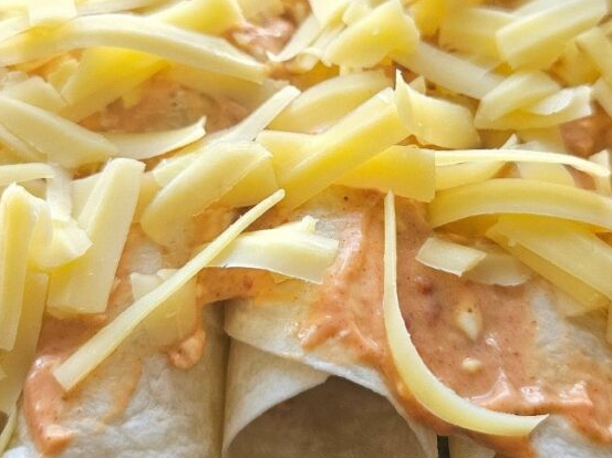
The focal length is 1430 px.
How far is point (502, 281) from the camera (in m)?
0.272
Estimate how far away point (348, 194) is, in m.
0.278
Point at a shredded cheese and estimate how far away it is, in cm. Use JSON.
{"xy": [421, 372], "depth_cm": 25.1}
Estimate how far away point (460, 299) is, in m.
0.270
